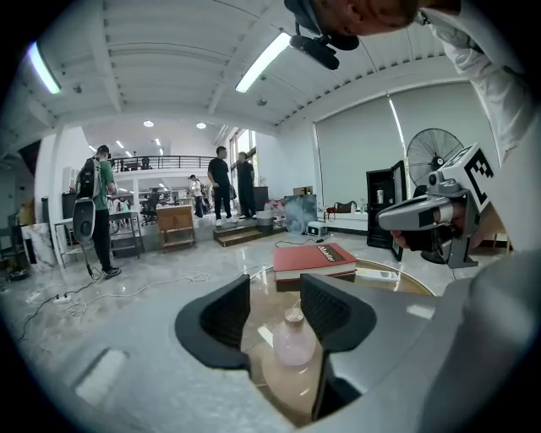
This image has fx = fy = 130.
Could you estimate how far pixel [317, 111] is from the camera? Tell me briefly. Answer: It's about 228 centimetres away.
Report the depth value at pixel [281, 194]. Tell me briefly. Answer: About 358 centimetres from the camera.
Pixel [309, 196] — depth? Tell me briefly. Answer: That's 254 centimetres.
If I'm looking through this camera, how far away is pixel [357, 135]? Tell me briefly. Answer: I'd estimate 196 centimetres.
